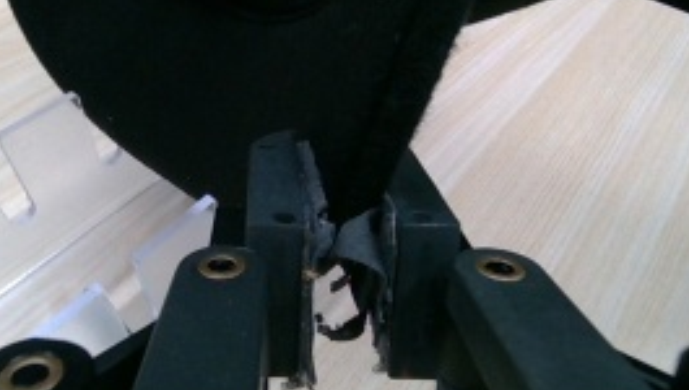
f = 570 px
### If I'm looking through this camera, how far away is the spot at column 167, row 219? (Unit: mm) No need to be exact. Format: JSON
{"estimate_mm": 234}

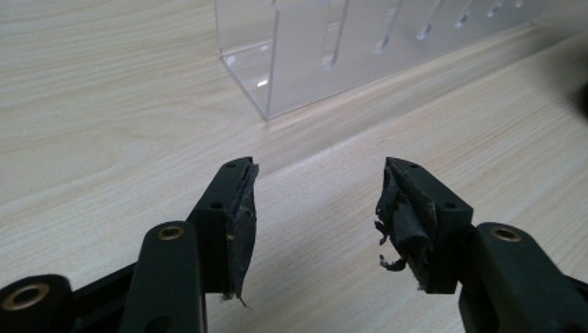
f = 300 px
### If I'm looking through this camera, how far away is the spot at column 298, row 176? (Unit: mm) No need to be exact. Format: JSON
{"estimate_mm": 169}

